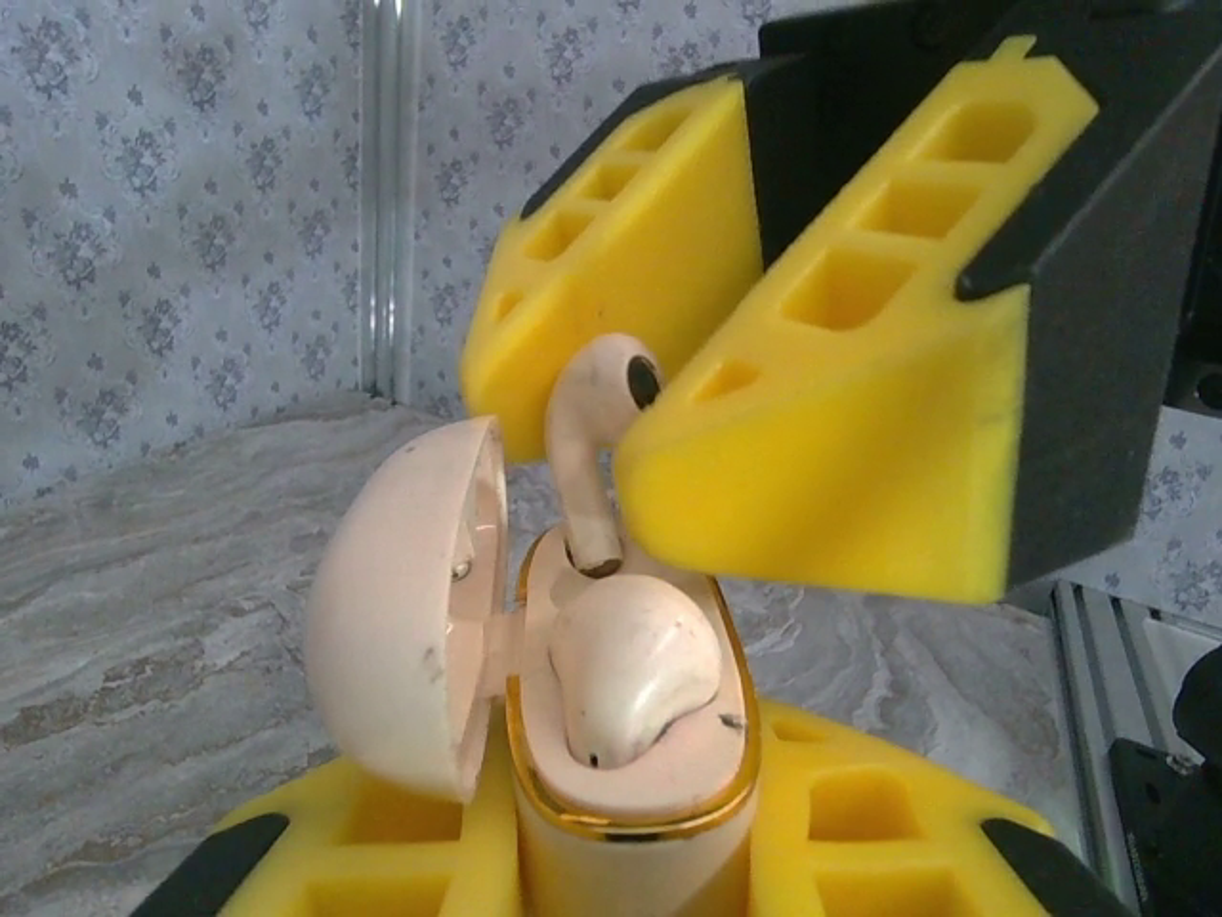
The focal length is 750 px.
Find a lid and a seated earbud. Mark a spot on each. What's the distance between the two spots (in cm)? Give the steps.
Lid: pixel (405, 621), depth ≈ 5.3 cm
Seated earbud: pixel (634, 640), depth ≈ 6.2 cm
Offset across the image ≈ 1.7 cm
Depth offset = 6.2 - 5.3 = 0.9 cm
Distance = √(offset across the image² + depth offset²) = √(1.7² + 0.9²) = 1.9 cm
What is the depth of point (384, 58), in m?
0.735
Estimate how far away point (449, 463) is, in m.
0.075
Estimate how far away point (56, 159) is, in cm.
51.9
